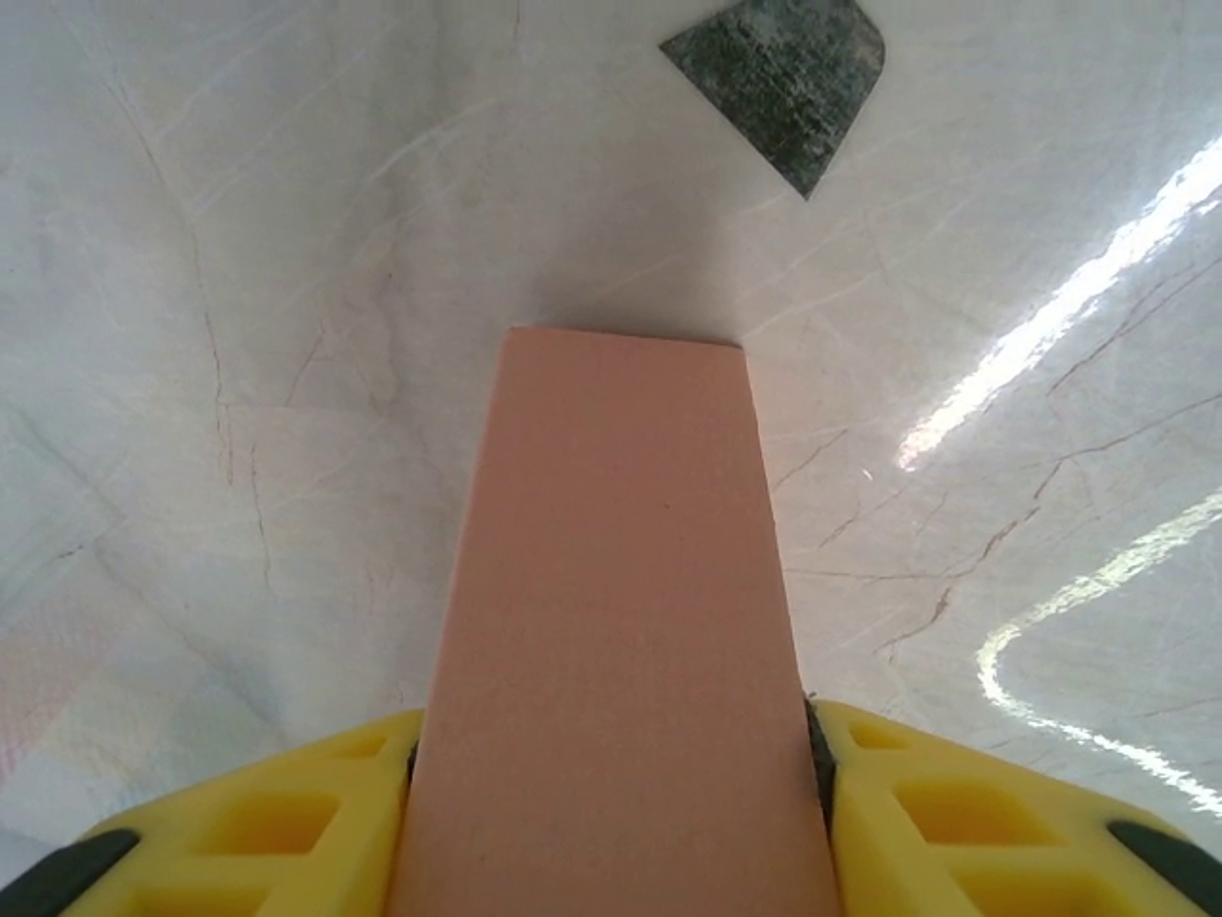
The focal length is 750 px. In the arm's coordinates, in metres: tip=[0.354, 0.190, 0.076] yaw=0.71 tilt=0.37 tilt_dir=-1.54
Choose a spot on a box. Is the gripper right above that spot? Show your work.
Box: pixel (615, 648)
Spot straight below the gripper: (695, 416)
Error right in the picture: about -0.001 m
Error up in the picture: about 0.018 m, ignoring height (the point only appears below the landing spot because of the viewpoint)
Picture right, in the arm's axes = (cos(yaw), sin(yaw)) = (cos(0.71), sin(0.71)) = (0.758, 0.652)
Picture up, in the arm's axes = (-sin(yaw), cos(yaw)) = (-0.652, 0.758)
Move = error right * picture right + error up * picture up = -0.001 * (0.758, 0.652) + 0.018 * (-0.652, 0.758) = (-0.012, 0.013) m
Goal = tip + move = (0.354, 0.190) + (-0.012, 0.013) = (0.342, 0.203) m
Length of the move = sqrt((-0.012)^2 + 0.013^2) = 0.018 m
Lined up (within 0.02 m)? 0.018 < 0.02, so yes
